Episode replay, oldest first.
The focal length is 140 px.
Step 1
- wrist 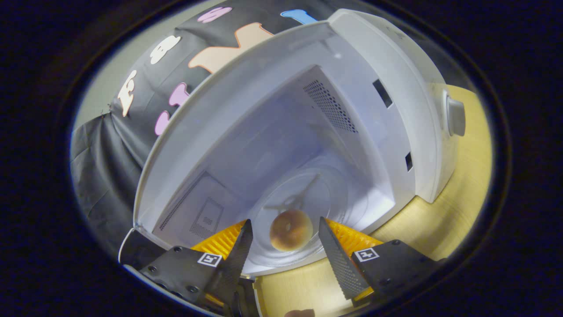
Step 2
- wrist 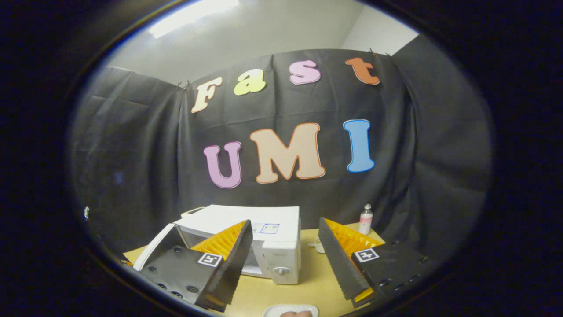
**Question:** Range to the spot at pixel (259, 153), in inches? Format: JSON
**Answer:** {"value_in": 29.9}

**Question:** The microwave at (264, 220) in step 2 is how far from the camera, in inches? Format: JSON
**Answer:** {"value_in": 17.3}

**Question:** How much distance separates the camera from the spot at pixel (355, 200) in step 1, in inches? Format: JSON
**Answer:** {"value_in": 6.6}

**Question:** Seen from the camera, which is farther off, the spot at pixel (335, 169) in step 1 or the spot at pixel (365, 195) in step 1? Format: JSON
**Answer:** {"value": "spot at pixel (335, 169) in step 1"}

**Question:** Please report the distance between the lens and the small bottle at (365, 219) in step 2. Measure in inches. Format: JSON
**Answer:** {"value_in": 21.2}

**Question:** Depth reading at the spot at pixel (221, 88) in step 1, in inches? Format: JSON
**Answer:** {"value_in": 2.5}

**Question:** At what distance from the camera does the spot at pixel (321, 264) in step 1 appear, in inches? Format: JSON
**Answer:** {"value_in": 6.1}

